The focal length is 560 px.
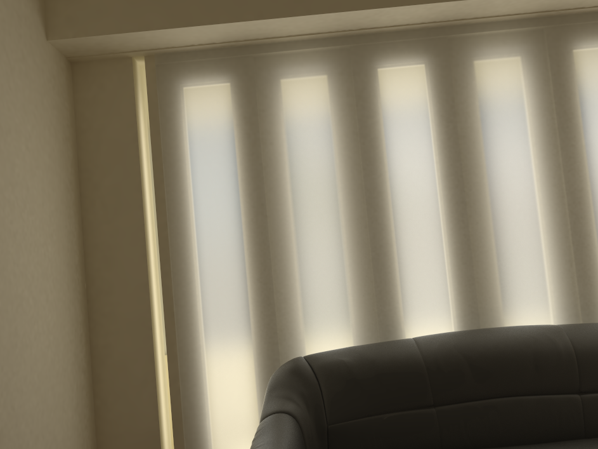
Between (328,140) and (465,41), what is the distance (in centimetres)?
95

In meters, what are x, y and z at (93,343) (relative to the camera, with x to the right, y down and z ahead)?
(-1.13, 0.65, 3.09)

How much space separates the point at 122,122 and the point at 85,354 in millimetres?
1294

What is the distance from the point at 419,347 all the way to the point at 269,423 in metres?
0.82

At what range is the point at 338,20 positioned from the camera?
2.99 meters

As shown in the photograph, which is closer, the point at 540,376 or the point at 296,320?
the point at 540,376

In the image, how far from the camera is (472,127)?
313 centimetres

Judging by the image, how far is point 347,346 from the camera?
120 inches

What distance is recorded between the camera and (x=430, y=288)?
10.1 ft

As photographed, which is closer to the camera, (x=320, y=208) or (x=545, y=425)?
(x=545, y=425)

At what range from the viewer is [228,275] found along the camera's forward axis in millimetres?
3084

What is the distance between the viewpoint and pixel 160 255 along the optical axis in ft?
10.2

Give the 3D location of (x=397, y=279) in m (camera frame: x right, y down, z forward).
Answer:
(0.54, 0.30, 3.07)

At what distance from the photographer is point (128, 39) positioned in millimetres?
2976

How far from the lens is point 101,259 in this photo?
3119 mm

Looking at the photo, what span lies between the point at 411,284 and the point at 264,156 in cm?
107

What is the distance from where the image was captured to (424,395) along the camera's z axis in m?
2.60

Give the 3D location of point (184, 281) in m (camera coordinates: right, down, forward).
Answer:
(-0.63, 0.31, 3.09)

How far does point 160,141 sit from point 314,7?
1.11 m

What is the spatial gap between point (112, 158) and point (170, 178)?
1.17 ft

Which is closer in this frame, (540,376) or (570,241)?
(540,376)
